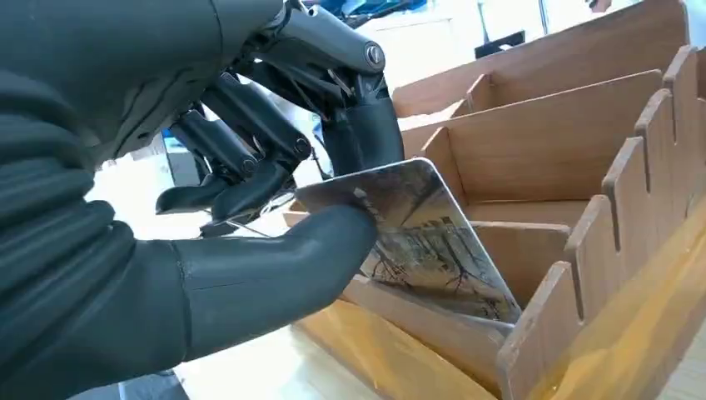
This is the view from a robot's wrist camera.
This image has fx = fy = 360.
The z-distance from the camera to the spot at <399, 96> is 317 mm.
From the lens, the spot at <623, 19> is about 199 mm away.
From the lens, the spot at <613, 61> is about 210 mm away.
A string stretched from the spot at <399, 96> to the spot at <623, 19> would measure 162 mm.
